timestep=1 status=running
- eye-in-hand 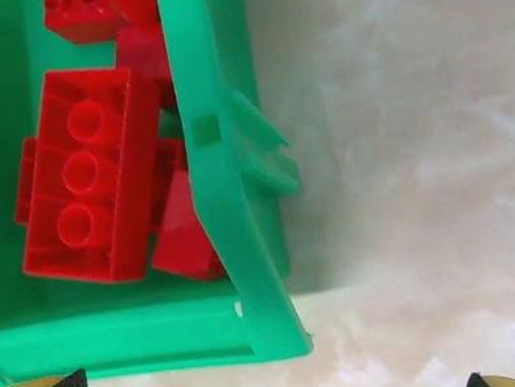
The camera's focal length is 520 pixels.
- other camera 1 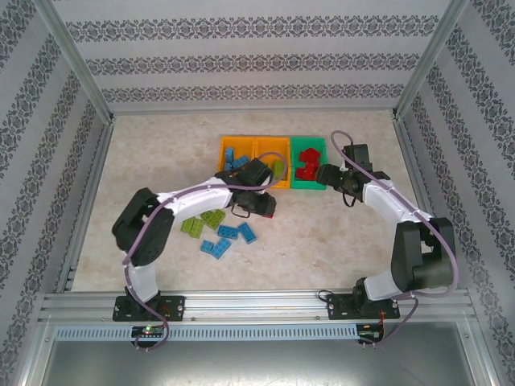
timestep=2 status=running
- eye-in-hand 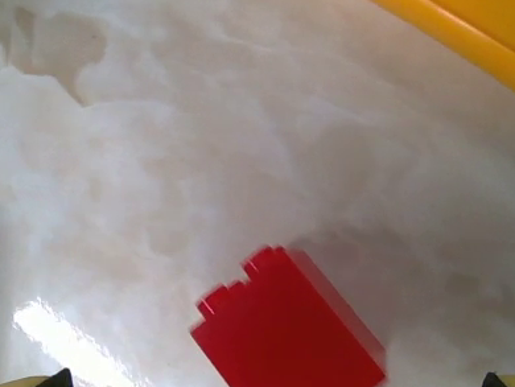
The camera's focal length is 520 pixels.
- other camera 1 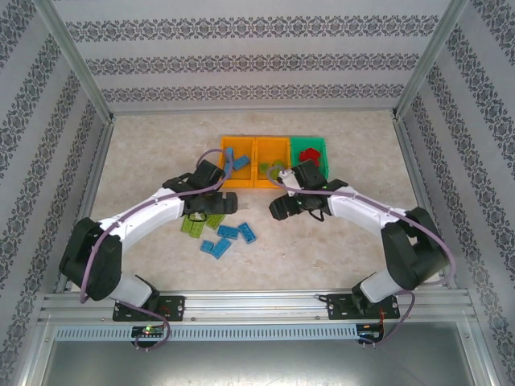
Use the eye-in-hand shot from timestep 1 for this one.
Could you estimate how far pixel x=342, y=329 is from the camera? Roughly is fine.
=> 0.17 metres
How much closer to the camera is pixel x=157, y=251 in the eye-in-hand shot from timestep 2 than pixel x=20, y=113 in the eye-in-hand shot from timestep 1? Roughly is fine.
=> 0.05 metres
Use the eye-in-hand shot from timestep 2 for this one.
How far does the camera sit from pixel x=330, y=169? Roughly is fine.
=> 0.16 metres
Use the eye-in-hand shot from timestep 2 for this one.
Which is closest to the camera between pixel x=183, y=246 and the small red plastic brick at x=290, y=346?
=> the small red plastic brick at x=290, y=346
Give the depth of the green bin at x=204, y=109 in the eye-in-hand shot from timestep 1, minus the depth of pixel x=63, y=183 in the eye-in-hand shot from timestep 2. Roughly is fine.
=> -0.06 metres
